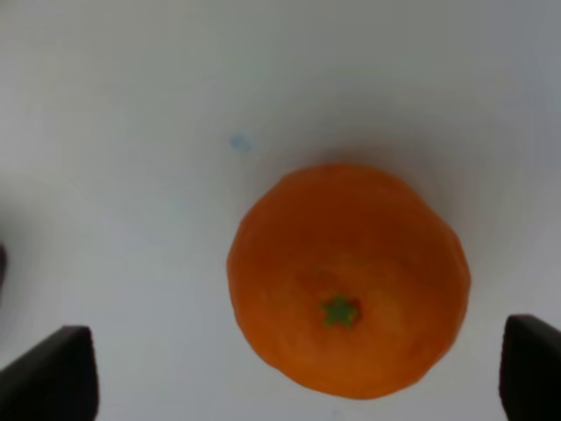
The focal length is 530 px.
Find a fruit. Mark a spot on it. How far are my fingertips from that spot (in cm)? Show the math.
Where the fingertips would meet: at (299, 350), depth ≈ 12.0 cm
Fruit: at (349, 275), depth ≈ 13.9 cm
Forward = object depth - fingertip depth = 13.9 - 12.0 = 1.9 cm
Right of the fingertips ≈ 1.4 cm
Down from the fingertips ≈ -1.4 cm
Total distance = sqrt(forward^2 + right^2 + down^2) = sqrt(1.9^2 + 1.4^2 + (-1.4)^2) = 2.7 cm
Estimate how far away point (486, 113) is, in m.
0.17
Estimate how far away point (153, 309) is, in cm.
20.6
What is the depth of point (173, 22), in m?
0.18
